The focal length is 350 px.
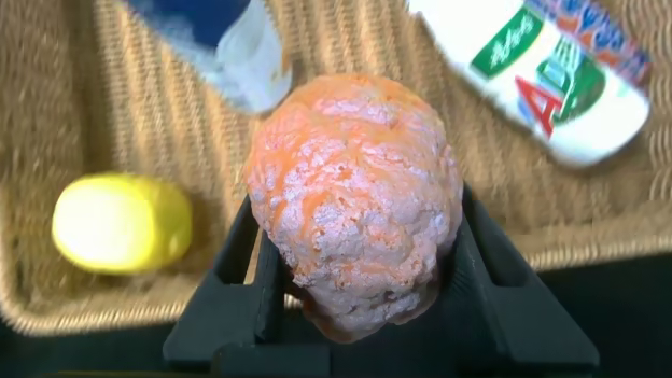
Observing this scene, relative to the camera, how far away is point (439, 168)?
0.274 ft

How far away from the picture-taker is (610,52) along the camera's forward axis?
0.674 feet

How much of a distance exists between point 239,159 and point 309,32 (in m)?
0.103

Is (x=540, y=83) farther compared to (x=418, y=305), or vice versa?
(x=540, y=83)

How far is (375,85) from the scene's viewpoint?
9.2cm

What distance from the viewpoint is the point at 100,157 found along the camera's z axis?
251 mm

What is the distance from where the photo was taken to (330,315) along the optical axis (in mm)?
87

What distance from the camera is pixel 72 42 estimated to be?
25.1 centimetres

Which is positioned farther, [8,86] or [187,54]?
[8,86]

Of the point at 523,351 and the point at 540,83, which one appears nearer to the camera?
the point at 523,351

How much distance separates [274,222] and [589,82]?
0.629 feet

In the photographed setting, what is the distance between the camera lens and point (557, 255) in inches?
6.63

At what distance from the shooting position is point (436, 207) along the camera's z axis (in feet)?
0.255

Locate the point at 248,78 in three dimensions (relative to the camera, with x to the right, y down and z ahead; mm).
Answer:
(-45, -57, 179)

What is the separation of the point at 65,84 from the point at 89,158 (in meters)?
0.053

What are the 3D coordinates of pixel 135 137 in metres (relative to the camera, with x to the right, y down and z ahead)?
(-0.146, -0.038, 0.251)

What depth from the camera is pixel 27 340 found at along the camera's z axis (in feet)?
0.837

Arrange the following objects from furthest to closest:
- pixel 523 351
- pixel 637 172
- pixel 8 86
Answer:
pixel 637 172
pixel 8 86
pixel 523 351

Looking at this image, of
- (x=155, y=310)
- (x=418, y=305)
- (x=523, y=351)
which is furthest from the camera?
(x=155, y=310)

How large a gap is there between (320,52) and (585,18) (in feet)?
0.533

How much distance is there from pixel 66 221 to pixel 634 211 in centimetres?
34.4

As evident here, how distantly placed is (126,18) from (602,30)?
0.318 m

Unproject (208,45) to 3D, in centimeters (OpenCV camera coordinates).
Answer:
(-5.2, -5.8, 14.1)
